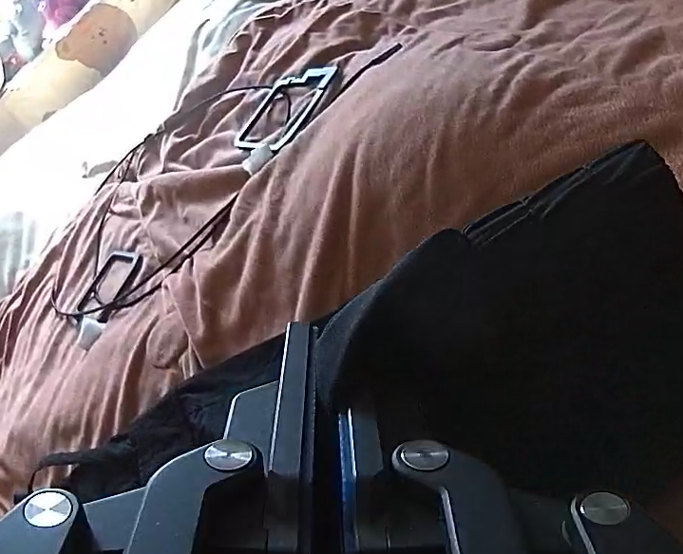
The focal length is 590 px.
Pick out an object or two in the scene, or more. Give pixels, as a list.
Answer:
- black pants (569, 311)

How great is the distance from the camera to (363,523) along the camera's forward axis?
0.250 feet

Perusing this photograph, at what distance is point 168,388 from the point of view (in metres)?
0.40

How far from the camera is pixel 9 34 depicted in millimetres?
1330

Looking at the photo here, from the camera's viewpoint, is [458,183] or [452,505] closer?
[452,505]

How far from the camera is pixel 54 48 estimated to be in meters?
1.30

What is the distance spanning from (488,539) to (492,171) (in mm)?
275

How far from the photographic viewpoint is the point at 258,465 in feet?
0.27

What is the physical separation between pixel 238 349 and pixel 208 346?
0.092 feet

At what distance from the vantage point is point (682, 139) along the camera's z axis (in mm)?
253

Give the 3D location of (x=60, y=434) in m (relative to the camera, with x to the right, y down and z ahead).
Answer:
(-0.226, 0.135, 0.444)

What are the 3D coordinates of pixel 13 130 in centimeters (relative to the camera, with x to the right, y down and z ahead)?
(-79.6, -33.7, 127.9)

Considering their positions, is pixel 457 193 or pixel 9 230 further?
pixel 9 230

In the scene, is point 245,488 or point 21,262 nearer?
point 245,488

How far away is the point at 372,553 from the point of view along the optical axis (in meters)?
0.07

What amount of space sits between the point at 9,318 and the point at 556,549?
716 mm

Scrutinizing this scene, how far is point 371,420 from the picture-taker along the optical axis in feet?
0.32
